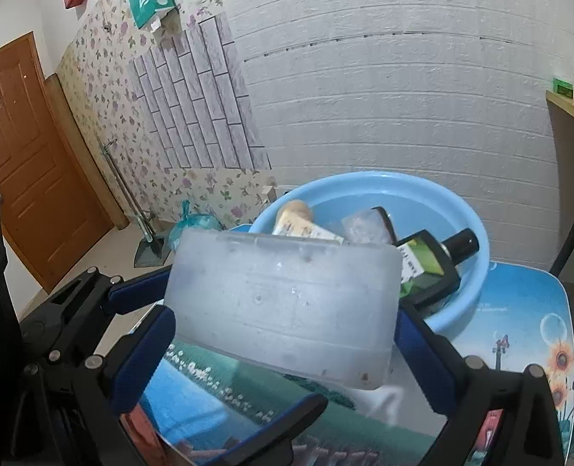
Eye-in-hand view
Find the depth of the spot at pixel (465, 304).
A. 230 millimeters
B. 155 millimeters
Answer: B
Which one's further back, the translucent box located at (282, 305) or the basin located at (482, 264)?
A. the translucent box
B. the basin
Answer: B
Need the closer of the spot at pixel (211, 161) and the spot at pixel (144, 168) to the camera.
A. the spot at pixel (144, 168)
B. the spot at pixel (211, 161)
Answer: B
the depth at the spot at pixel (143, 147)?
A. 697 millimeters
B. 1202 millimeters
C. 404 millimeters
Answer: B
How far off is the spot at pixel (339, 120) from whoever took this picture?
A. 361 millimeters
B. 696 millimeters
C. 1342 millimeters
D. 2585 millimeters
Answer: B
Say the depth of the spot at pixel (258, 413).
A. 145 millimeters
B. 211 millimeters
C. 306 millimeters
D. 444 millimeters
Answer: B
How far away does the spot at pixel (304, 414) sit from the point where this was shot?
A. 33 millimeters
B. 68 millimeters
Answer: B
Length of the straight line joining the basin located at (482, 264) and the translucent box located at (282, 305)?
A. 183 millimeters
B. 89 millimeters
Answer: A
